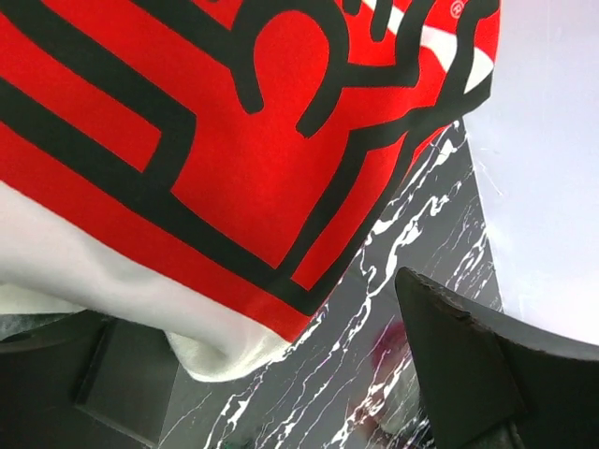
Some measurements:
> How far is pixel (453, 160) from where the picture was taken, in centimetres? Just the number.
25.9
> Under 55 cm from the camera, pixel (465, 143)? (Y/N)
Y
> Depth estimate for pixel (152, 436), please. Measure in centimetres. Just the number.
10.5
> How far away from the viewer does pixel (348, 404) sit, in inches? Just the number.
12.1
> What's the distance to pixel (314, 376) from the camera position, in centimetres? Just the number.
25.2
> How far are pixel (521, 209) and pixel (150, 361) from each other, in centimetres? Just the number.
30.5
